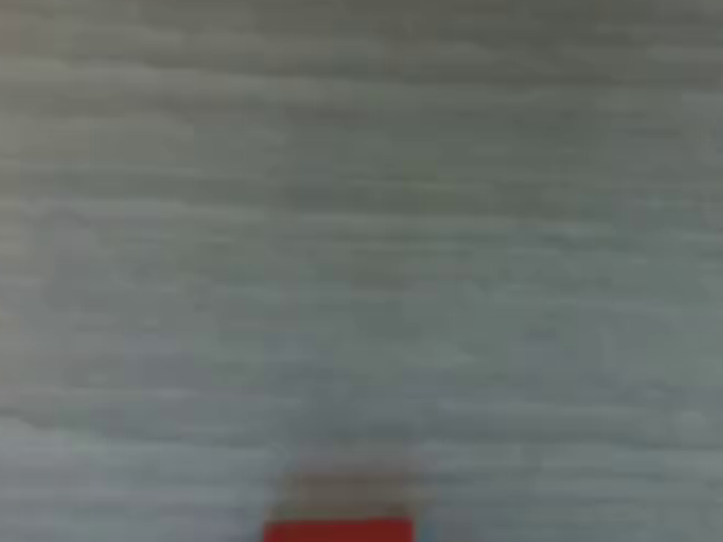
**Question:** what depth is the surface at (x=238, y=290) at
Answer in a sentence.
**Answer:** Looking through the camera, the surface at (x=238, y=290) is about 21.2 centimeters away.

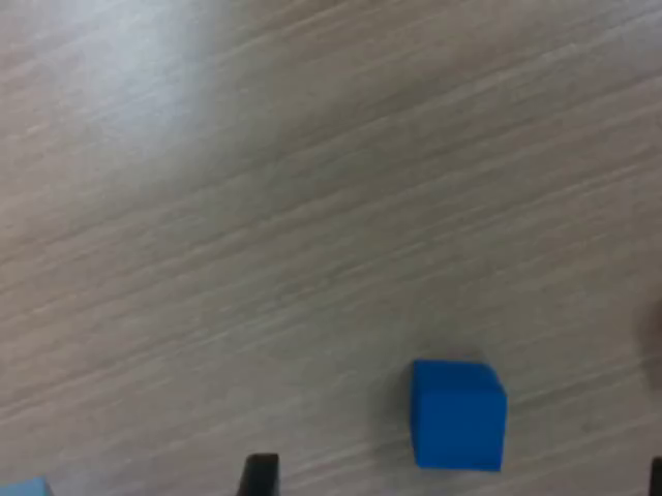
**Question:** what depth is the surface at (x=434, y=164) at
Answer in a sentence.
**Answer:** Looking through the camera, the surface at (x=434, y=164) is about 20.5 centimeters away.

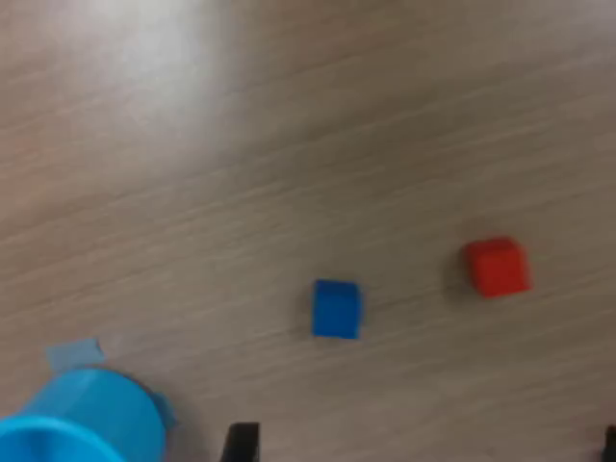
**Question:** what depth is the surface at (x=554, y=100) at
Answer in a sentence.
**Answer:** Looking through the camera, the surface at (x=554, y=100) is about 32.8 centimeters away.

